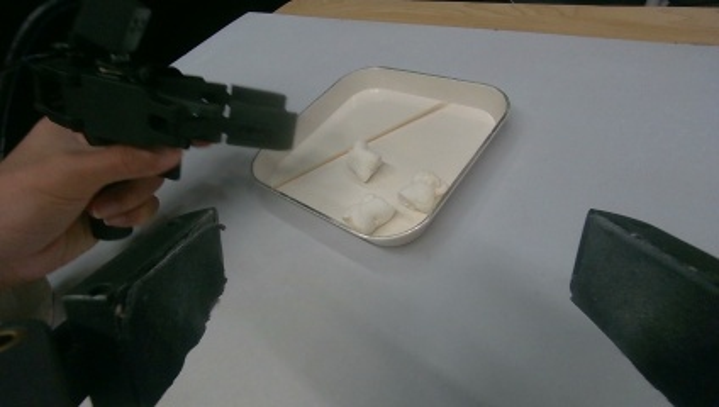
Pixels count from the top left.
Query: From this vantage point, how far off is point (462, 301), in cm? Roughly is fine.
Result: In camera coordinates, point (462, 301) has a depth of 18 cm.
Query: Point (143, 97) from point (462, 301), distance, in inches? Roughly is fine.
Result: The distance from point (143, 97) to point (462, 301) is 8 in.
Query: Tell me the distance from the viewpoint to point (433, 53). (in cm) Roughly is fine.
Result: The z-distance from the camera to point (433, 53) is 35 cm.
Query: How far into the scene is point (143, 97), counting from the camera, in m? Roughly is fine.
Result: Point (143, 97) has a depth from the camera of 0.20 m.
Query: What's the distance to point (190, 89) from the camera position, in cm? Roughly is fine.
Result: Point (190, 89) has a depth from the camera of 23 cm.
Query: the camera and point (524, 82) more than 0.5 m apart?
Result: No
